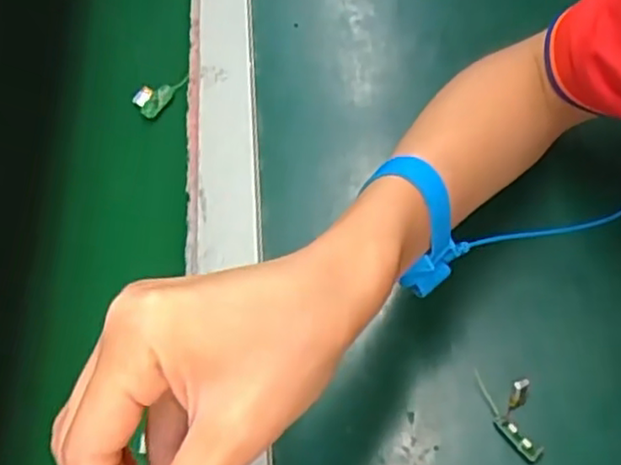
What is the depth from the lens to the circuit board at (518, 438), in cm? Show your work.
Edge pixels: (494, 418), (540, 460)
Real size across the line of sight: about 3.3 cm
Size in pixels = sqrt((540 - 494)^2 + (460 - 418)^2) = 62 px
Focal length: about 670 px
Depth = focal length * real size / size in pixels = 670 * 3.3 / 62 = 35.7 cm
